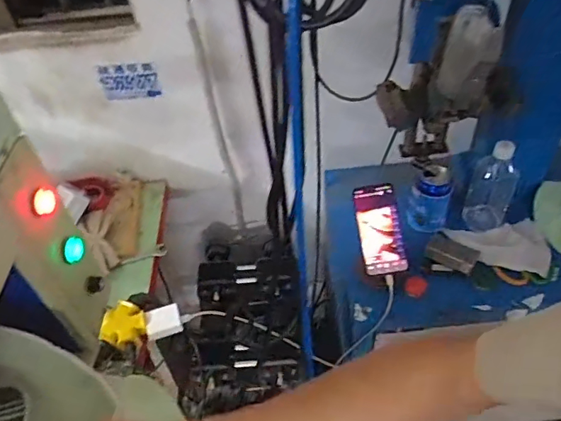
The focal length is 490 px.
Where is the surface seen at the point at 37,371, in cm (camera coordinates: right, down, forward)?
(-25.2, 16.7, 51.3)

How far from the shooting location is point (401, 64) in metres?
0.943

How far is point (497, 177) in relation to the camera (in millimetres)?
927

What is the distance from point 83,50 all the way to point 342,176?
60.1 centimetres

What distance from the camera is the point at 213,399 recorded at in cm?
110.8

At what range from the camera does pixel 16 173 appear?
0.474 m

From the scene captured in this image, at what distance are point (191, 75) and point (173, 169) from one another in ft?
0.907

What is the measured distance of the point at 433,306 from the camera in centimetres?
90.1

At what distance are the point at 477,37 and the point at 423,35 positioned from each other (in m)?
0.165

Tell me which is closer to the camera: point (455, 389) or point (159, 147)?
point (455, 389)

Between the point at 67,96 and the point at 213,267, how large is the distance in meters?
0.533

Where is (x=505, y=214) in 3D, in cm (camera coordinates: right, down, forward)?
(46.0, 0.8, 101.0)

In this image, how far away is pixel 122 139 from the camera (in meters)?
1.130

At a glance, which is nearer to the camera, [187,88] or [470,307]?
[470,307]

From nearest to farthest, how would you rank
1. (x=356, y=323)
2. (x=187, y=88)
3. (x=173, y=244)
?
(x=356, y=323) → (x=187, y=88) → (x=173, y=244)

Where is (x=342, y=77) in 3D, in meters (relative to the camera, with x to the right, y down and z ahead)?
(0.135, -0.289, 1.076)

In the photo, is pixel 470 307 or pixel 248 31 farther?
pixel 470 307

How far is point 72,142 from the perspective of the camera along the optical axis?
1116 mm

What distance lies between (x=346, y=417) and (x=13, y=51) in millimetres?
921

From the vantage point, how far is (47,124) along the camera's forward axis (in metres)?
1.074

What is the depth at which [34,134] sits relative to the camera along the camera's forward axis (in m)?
1.085

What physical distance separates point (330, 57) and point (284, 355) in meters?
0.662

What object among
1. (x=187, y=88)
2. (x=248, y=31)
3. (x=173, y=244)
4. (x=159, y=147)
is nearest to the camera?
(x=248, y=31)
